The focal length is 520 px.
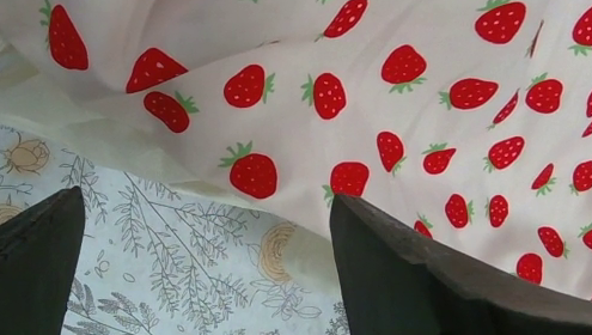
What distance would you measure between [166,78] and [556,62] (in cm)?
17.9

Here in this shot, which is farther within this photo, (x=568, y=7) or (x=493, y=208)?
(x=493, y=208)

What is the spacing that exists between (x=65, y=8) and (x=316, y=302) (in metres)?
0.294

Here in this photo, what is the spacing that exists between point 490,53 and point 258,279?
207mm

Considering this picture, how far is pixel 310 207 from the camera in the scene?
0.602 feet

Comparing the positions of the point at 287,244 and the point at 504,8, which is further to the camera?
the point at 287,244

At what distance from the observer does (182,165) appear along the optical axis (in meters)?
0.166

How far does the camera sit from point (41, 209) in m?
0.116

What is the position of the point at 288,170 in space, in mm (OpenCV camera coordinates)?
(-3, 1, 178)

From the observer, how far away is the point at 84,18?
0.111 m

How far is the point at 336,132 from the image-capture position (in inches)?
7.41

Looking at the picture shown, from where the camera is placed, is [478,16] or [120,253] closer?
[478,16]

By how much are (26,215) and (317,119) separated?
10.2 cm

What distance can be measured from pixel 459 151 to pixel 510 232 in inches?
2.43

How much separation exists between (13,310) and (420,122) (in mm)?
164

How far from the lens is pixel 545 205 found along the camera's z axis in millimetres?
282

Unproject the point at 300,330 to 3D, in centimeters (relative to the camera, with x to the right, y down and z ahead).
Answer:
(0.1, 11.1, 35.9)

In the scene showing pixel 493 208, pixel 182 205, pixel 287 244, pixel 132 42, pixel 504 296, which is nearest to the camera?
pixel 504 296

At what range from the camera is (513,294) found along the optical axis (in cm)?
8.2

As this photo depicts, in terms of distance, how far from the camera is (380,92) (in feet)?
0.645

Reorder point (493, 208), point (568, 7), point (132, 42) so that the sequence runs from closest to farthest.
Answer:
point (132, 42) < point (568, 7) < point (493, 208)

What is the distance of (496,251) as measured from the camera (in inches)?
10.19

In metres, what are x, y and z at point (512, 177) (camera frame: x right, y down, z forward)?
(0.101, 0.004, 0.262)
